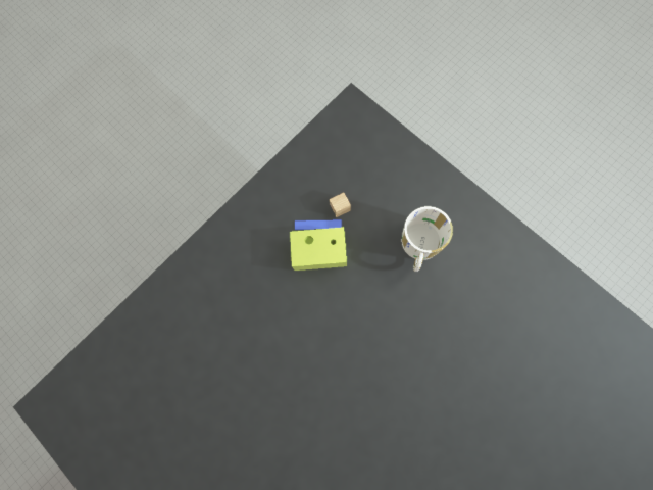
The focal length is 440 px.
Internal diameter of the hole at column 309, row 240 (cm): 1.9cm
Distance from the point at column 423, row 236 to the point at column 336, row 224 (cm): 19.0cm
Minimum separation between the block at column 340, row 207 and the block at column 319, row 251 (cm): 3.6cm
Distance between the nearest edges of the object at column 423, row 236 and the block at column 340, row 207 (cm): 12.2cm
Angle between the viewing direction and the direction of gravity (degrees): 14°
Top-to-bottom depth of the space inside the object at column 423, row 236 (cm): 9.1cm
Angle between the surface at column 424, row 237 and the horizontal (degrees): 0°
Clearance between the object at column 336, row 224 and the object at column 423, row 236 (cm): 13.1cm
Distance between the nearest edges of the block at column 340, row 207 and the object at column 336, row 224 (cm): 0.7cm
